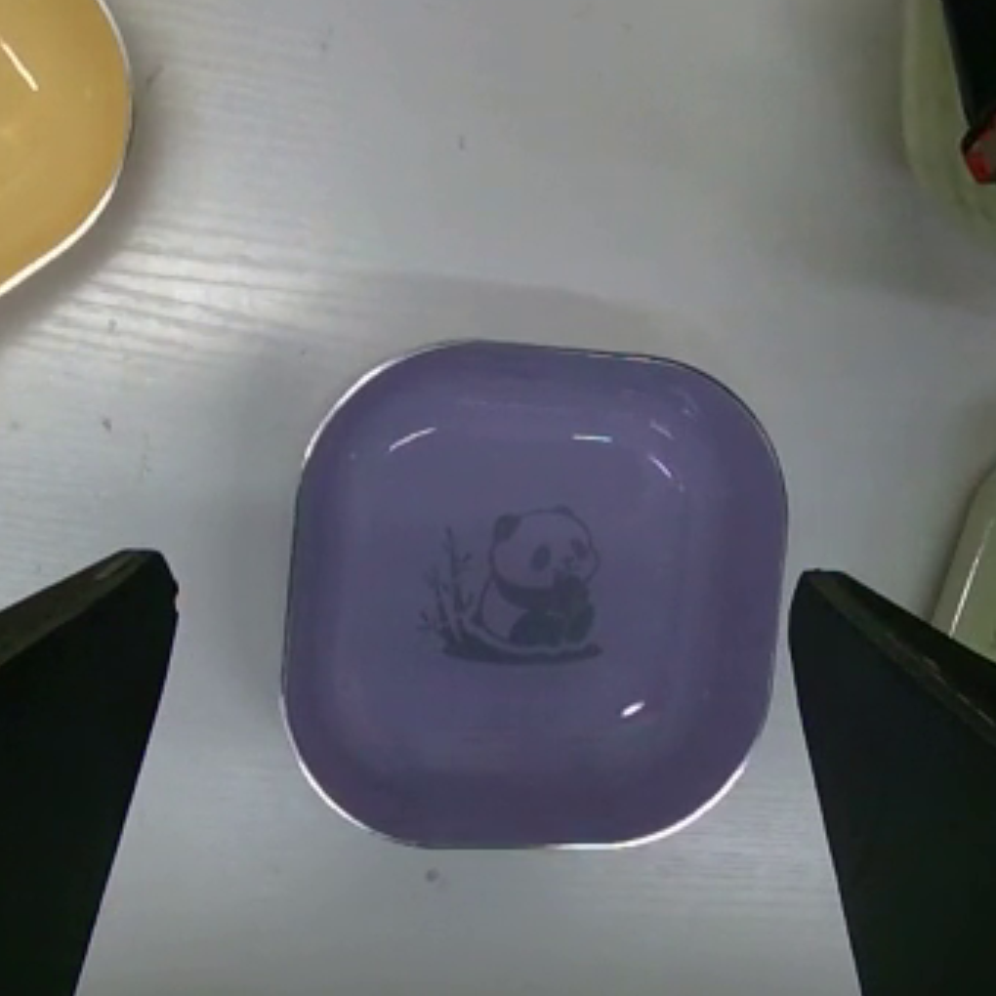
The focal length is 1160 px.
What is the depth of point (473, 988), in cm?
36.4
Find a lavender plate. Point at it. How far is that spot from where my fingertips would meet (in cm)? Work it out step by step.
Where the fingertips would meet: at (474, 585), depth ≈ 14.9 cm
Lavender plate: at (543, 531), depth ≈ 35.4 cm
Ahead = object depth − fingertip depth = 35.4 − 14.9 = 20.5 cm
Right of the fingertips ≈ 1.3 cm
Down from the fingertips ≈ 0.7 cm
Total distance = √(ahead² + right² + down²) = √(20.5² + 1.3² + 0.7²) = 20.6 cm
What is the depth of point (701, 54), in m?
0.36
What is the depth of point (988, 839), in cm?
8.6
